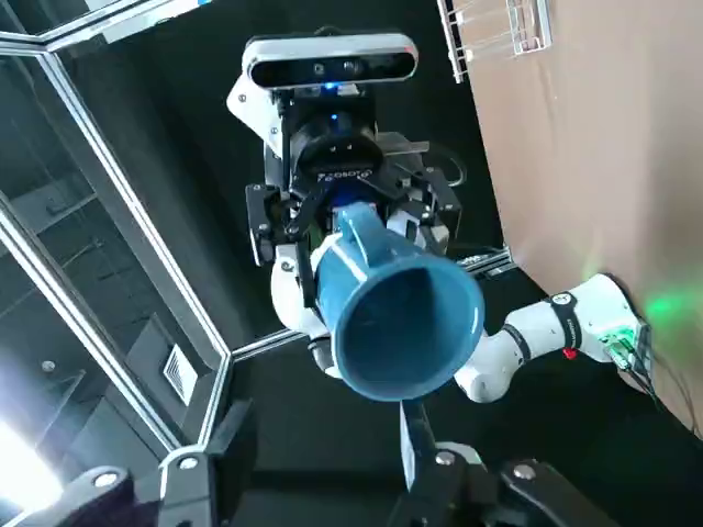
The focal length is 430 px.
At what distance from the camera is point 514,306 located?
1.388m

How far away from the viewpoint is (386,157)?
309mm

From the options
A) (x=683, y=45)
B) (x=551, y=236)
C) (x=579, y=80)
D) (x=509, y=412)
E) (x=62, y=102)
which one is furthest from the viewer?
(x=62, y=102)

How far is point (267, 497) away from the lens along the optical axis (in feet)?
3.432

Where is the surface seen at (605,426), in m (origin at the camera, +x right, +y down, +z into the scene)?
(0.558, 0.356, 0.930)

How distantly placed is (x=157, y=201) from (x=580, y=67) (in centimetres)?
124.9

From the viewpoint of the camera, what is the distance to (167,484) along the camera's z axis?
0.097 metres

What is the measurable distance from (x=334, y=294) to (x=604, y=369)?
104.5cm

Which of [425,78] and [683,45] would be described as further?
[425,78]

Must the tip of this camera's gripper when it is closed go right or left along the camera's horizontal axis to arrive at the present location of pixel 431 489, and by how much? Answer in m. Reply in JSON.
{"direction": "right", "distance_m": 0.025}

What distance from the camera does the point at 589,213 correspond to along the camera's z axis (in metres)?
0.919

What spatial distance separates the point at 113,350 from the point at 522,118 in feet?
3.760

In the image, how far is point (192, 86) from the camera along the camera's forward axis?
1.321 metres

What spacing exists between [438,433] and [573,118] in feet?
2.565

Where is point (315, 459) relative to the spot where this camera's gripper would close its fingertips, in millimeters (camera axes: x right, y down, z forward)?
(-87, 447, 937)

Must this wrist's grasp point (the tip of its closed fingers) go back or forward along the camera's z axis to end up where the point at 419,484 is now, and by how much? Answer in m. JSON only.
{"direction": "back", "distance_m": 0.063}

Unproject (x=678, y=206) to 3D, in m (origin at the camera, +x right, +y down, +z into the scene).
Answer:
(0.508, -0.091, 0.658)

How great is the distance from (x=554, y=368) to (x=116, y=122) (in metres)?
1.455

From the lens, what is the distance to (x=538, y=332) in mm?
909

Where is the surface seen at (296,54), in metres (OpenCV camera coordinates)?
(-0.035, -0.131, 0.263)

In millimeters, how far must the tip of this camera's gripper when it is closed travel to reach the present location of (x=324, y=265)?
114

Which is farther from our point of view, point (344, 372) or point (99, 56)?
point (99, 56)

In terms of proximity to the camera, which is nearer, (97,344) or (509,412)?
(97,344)

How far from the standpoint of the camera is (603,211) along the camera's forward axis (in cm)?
86.1

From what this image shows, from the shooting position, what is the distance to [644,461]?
852 mm

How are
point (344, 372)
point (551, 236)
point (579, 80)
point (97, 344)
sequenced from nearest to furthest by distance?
point (344, 372), point (579, 80), point (97, 344), point (551, 236)

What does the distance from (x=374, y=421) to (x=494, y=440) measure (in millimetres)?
307
